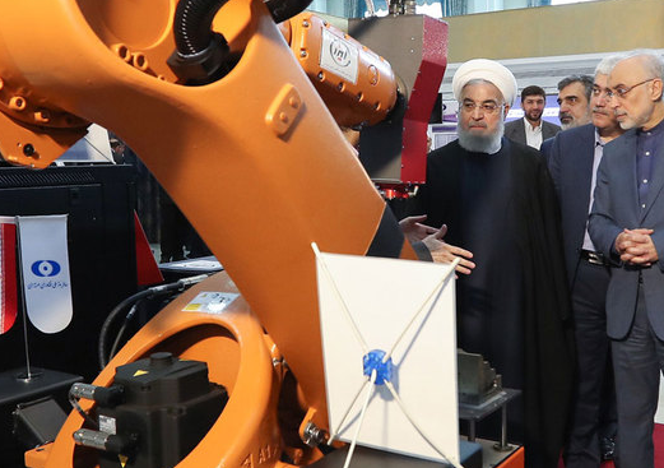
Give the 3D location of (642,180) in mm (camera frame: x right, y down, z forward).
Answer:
(1042, -179, 2753)

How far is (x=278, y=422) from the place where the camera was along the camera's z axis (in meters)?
1.58

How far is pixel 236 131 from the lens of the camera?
1193 millimetres

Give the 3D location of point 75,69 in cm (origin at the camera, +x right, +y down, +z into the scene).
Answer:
(-32, -20, 101)

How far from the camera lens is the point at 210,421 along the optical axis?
4.94 ft

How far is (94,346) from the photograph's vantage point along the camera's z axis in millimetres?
2290

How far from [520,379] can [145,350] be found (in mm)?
1667

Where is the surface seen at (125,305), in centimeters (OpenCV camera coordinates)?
(-52, 18, 204)

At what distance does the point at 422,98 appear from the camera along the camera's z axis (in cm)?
171

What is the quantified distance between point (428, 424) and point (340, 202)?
15.5 inches

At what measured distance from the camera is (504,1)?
12.5 m

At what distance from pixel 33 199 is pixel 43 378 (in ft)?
1.57

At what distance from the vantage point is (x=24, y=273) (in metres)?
1.84

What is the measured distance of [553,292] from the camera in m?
2.98

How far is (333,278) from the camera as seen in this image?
1310mm

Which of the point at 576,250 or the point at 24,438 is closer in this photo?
the point at 24,438

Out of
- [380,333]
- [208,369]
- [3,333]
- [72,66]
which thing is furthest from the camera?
[3,333]

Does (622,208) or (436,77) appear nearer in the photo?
(436,77)

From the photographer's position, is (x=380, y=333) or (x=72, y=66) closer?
(x=72, y=66)

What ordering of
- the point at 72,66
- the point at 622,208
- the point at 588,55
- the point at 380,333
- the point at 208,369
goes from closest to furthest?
the point at 72,66, the point at 380,333, the point at 208,369, the point at 622,208, the point at 588,55

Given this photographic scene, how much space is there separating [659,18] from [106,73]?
1153cm

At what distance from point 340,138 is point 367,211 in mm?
149

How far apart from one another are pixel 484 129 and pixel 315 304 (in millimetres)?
1763
